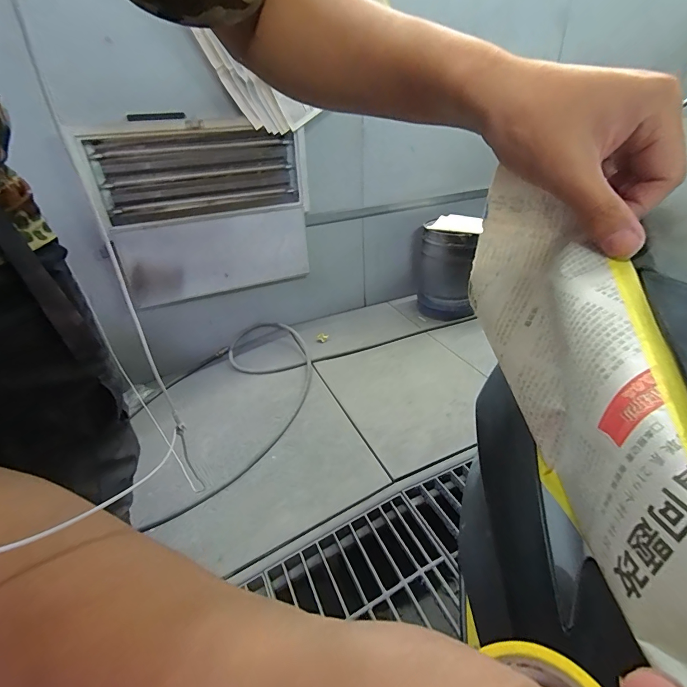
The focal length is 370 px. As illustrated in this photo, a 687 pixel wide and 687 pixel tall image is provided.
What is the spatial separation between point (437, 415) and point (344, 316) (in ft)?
2.178

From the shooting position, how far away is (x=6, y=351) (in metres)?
0.392

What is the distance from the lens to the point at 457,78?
228mm

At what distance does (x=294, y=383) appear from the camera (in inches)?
51.60

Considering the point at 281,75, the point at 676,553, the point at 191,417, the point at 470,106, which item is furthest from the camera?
the point at 191,417

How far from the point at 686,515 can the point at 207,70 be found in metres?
1.368

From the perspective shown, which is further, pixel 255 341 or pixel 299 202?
pixel 255 341

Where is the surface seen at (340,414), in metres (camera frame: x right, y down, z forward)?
(-0.010, 0.220, 1.146)

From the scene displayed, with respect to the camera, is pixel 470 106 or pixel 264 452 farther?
pixel 264 452

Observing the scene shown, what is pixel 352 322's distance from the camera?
1.575 m

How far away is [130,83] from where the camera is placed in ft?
3.386

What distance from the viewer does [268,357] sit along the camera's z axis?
1.441 meters

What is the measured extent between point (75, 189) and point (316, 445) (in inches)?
42.81

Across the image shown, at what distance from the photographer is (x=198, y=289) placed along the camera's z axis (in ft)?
4.197

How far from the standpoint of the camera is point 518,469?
0.875 feet

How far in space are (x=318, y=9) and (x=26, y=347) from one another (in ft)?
1.436

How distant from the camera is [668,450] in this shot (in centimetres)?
13.1

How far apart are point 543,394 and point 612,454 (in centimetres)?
9.5

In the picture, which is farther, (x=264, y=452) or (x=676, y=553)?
(x=264, y=452)

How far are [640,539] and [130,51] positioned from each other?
140.2cm

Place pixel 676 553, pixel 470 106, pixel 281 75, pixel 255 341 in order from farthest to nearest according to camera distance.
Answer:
pixel 255 341, pixel 281 75, pixel 470 106, pixel 676 553

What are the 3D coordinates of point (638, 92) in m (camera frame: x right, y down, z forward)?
(0.152, -0.129, 0.191)

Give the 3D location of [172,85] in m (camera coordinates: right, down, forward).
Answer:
(-0.492, -0.741, 1.065)
